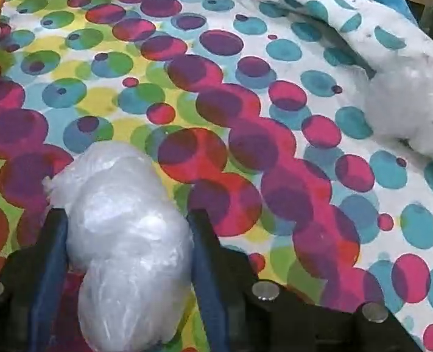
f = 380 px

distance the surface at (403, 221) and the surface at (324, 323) 4 inches
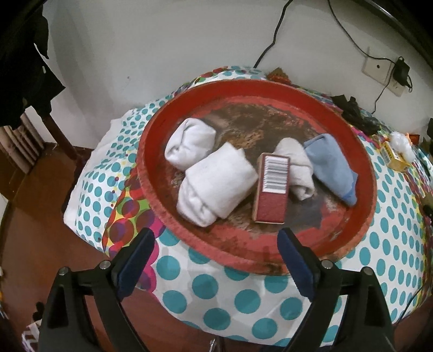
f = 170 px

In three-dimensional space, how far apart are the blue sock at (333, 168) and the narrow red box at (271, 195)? 4 inches
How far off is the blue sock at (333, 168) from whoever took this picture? 6 inches
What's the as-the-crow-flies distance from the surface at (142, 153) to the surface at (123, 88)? 22 inches
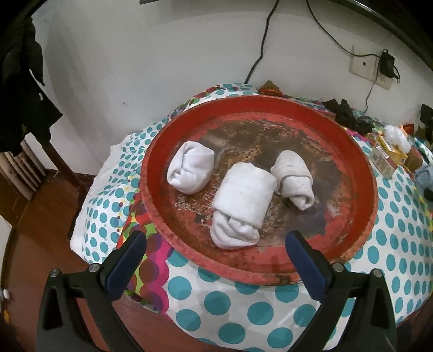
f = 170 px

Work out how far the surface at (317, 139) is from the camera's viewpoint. 10 inches
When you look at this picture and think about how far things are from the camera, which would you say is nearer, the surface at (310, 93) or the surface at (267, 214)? the surface at (267, 214)
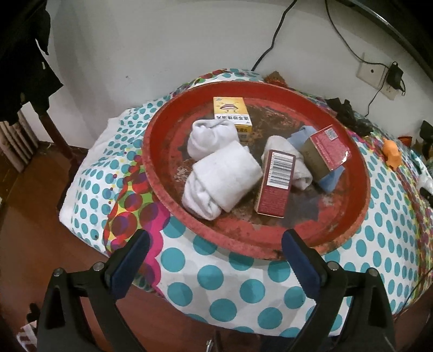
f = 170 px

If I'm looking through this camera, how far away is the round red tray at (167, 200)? 5 inches
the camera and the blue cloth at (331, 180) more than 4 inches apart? yes
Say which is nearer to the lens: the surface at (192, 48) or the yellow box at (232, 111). the yellow box at (232, 111)
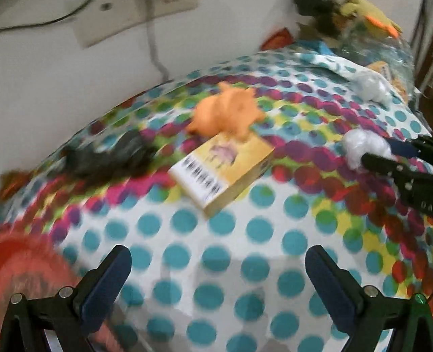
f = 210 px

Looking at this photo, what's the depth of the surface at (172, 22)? 9 inches
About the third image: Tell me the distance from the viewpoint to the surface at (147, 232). 7 inches
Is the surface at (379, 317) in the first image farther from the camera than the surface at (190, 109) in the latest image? no
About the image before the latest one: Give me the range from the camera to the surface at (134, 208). 7 inches
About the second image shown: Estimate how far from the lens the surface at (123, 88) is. 20 inches
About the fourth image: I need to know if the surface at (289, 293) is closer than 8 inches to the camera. yes
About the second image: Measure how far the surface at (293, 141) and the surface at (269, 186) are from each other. 3 inches
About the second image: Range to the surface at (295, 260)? 3 inches
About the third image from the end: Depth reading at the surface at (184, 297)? 5 inches
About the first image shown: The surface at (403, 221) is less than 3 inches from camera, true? no
